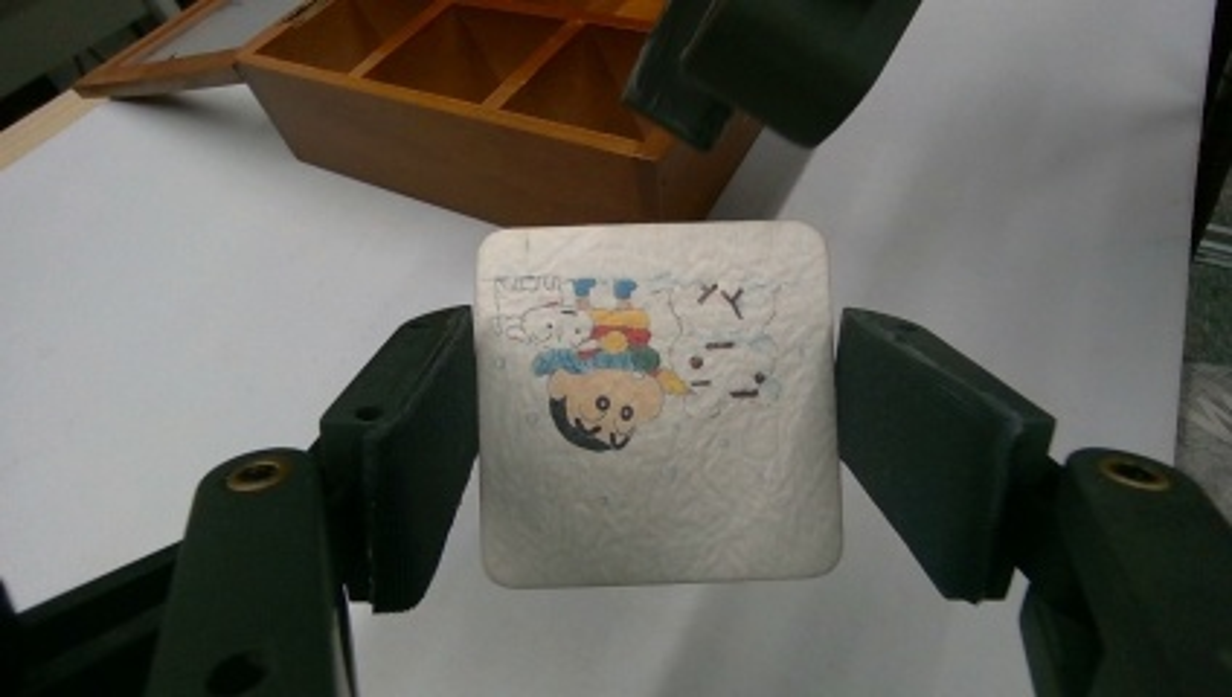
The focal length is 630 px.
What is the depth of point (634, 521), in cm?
8.9
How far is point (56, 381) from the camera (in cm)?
23.1
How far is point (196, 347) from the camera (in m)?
0.232
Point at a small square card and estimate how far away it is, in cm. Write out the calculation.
Position in the image: (655, 341)
Edge pixels: (649, 224), (663, 581)
Span in pixels = √((663 − 649)² + (581 − 224)²) = 357 px
Physical span ≈ 5.2 cm
Depth = focal length × physical span ÷ span in pixels = 630 × 5.2 ÷ 357 = 9.2 cm
